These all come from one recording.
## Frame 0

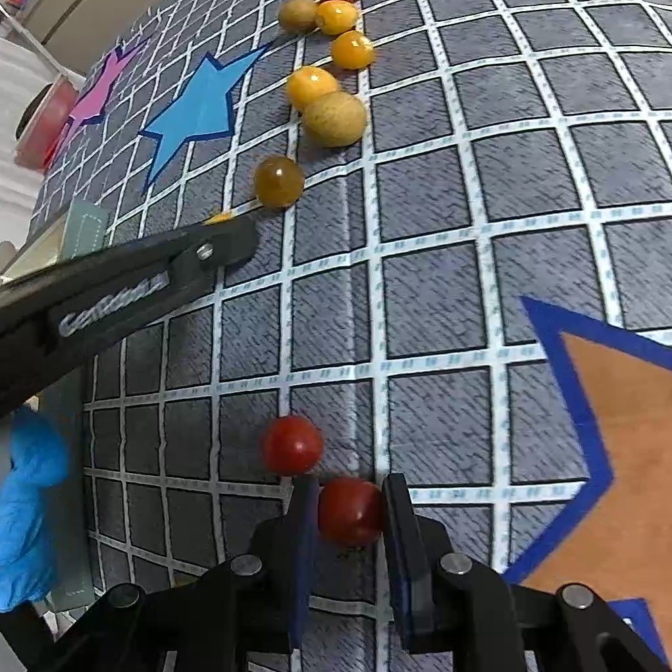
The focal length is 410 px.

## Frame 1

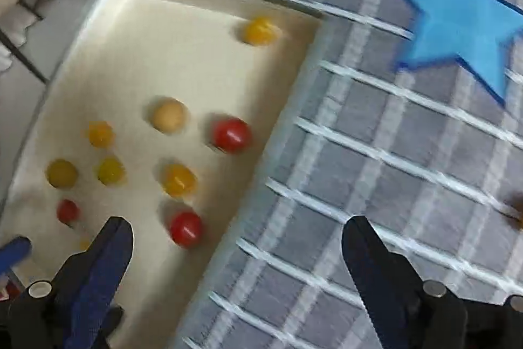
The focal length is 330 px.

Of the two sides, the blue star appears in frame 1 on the right.
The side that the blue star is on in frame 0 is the left.
